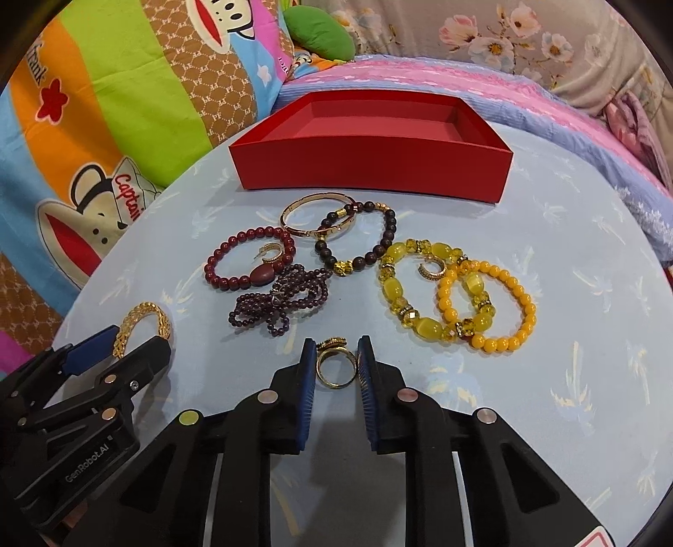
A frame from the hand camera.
From the empty red box seen at (370, 168) to the surface at (374, 327) it is 129 millimetres.
The distance between the lens and the empty red box seen at (370, 168) is 194 millimetres.
In camera coordinates, the cuff seen at (143, 326) has a depth of 150 millimetres.
Measured from the camera, the surface at (444, 123) is 324 millimetres away.
Depth comparison of the surface at (245, 418) and the surface at (542, 378): the farther is the surface at (542, 378).
Between the surface at (466, 223) and the surface at (412, 351), the one that lies farther from the camera is the surface at (466, 223).
